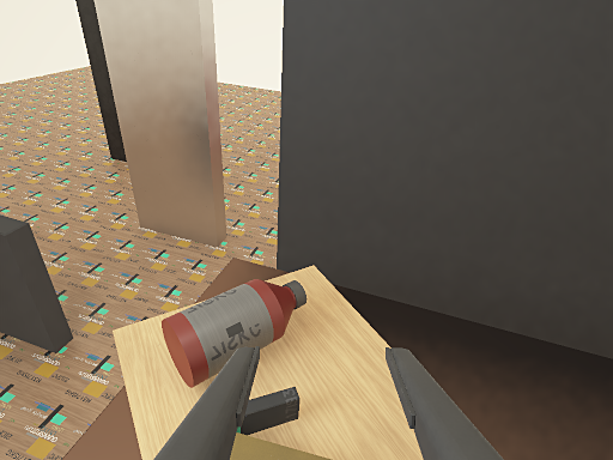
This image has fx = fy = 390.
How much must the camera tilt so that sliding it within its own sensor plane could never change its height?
Approx. 57°.
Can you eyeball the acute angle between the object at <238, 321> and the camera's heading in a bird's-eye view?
Approx. 49°.
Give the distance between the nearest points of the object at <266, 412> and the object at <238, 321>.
Approx. 3.9 centimeters.
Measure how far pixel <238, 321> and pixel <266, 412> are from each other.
Approx. 8.2 centimeters.
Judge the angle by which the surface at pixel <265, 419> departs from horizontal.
Approx. 90°.
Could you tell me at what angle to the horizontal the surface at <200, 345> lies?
Approx. 45°.
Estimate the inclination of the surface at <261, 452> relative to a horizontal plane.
Approx. 0°.
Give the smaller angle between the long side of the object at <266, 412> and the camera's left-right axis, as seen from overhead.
Approx. 21°.
